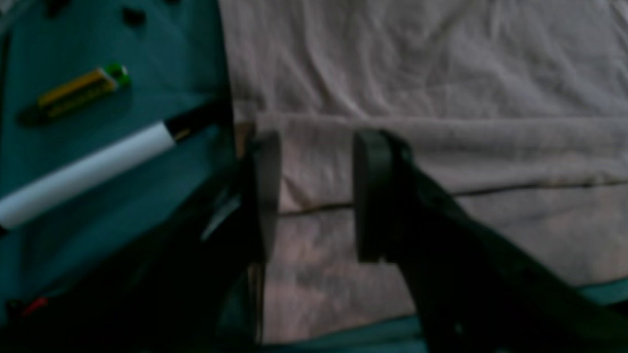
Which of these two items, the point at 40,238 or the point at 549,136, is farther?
the point at 549,136

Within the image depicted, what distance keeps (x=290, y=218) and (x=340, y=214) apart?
3.4 centimetres

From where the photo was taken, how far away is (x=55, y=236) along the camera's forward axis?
185 mm

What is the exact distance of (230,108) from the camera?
8.27 inches

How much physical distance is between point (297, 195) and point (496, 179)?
155mm

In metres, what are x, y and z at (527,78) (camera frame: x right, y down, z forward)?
(0.177, -0.081, 0.247)

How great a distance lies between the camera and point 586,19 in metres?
0.26

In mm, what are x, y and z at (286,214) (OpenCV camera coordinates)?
(-18, 25, 204)

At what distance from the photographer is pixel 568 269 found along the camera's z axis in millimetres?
228

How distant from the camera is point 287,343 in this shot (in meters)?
0.20

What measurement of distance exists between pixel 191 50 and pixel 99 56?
56 mm

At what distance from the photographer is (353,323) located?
199mm

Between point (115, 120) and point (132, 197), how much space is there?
50 millimetres

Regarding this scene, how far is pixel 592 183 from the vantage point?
0.24 m

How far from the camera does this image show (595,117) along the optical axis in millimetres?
251

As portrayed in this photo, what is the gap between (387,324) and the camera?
8.08 inches

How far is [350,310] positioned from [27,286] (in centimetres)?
18.8

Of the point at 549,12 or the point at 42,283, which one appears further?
the point at 549,12

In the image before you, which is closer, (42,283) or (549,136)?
(42,283)

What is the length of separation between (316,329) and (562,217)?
21.1cm

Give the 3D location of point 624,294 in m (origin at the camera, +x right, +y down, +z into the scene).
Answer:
(0.256, 0.097, 0.239)
